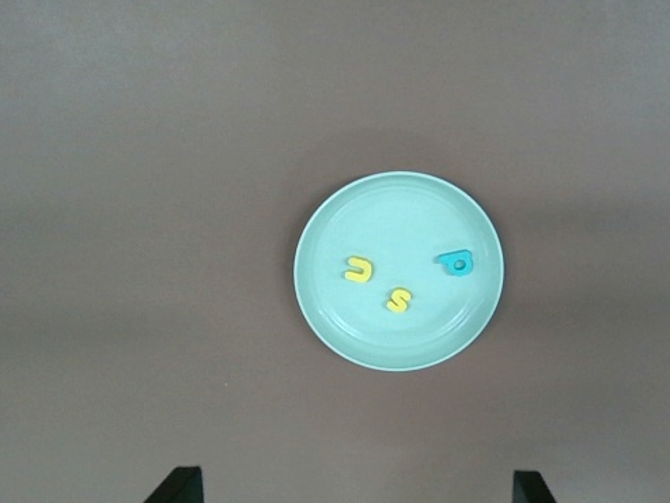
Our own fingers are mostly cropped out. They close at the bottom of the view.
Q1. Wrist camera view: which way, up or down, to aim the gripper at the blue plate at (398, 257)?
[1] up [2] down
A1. [1]

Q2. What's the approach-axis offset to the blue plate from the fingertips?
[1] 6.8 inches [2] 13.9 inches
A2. [2]

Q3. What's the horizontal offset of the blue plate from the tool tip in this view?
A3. 0.6 inches to the right

